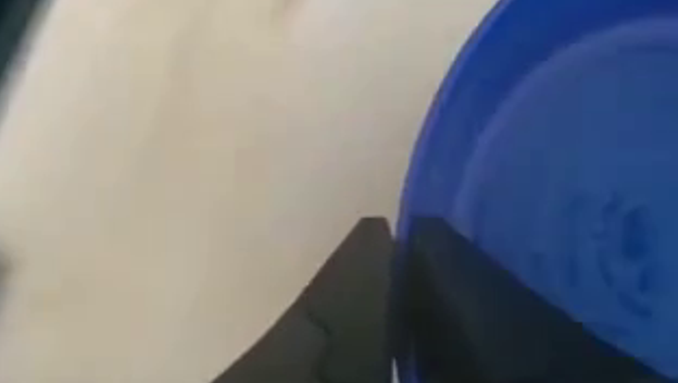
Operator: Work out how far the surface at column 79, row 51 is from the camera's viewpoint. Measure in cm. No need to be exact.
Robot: Around 16 centimetres.
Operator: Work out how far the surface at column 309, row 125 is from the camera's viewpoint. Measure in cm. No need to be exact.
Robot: Around 15 centimetres.
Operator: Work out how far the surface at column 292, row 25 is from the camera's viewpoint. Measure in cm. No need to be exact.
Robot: Around 16 centimetres.
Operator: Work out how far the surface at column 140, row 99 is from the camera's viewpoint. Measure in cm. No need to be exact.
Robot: Around 16 centimetres.
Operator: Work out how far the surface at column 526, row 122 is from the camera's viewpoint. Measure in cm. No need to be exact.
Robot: Around 13 centimetres.
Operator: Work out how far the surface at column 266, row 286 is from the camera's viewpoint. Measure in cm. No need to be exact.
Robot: Around 16 centimetres.
